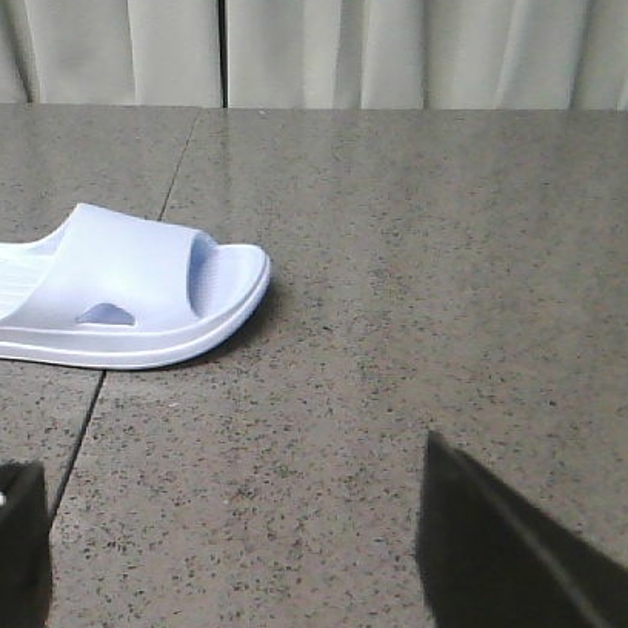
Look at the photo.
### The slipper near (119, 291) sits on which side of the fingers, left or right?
left

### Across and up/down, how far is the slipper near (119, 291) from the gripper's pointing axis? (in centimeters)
left: 5.8 centimeters, down: 6.8 centimeters

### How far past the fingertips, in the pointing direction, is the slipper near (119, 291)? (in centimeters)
approximately 29.4 centimeters

